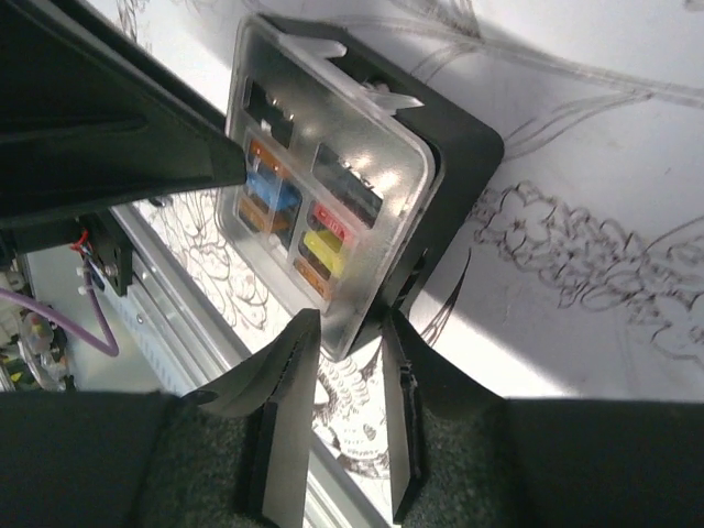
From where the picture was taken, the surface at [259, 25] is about 5.0 inches away.
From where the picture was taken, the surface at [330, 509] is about 10.2 inches away.
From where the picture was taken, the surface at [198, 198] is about 10.4 inches away.
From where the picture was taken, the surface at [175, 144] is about 5.4 inches away.
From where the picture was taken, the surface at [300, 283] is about 5.9 inches away.
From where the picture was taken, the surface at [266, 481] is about 2.8 inches away.
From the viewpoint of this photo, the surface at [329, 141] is 4.8 inches away.
